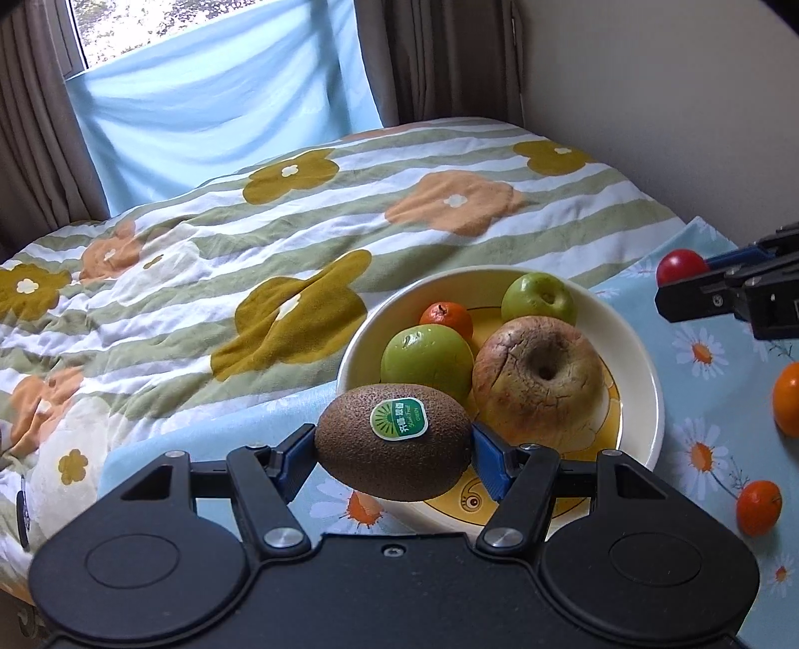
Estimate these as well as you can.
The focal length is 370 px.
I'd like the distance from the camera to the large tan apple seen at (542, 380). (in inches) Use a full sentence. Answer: The distance between the lens and the large tan apple seen at (542, 380) is 6.6 in.
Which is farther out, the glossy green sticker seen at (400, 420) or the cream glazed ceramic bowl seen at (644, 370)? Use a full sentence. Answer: Between the glossy green sticker seen at (400, 420) and the cream glazed ceramic bowl seen at (644, 370), the one lying at greater depth is the cream glazed ceramic bowl.
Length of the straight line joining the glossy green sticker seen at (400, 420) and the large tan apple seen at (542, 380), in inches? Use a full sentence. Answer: The large tan apple seen at (542, 380) lies at a distance from the glossy green sticker seen at (400, 420) of about 3.2 in.
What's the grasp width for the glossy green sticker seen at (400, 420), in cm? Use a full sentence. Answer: From the image, the width of the glossy green sticker seen at (400, 420) is estimated at 2.0 cm.
